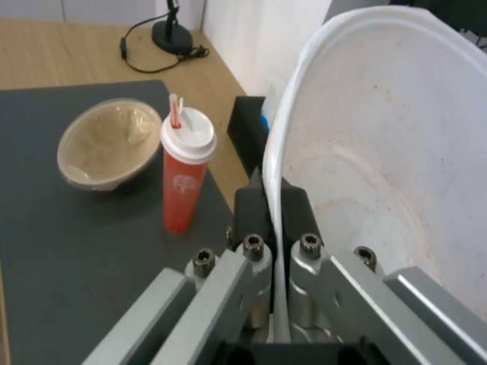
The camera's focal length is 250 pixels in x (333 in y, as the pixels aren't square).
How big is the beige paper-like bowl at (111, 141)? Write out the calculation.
Real span ≈ 21.5 cm
Edge pixels: (63, 176), (155, 111)
Span in the image = √((155 - 63)² + (176 - 111)²) = 113 px
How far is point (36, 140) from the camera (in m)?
0.51
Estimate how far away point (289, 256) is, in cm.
9.9
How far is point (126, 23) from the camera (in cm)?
123.3
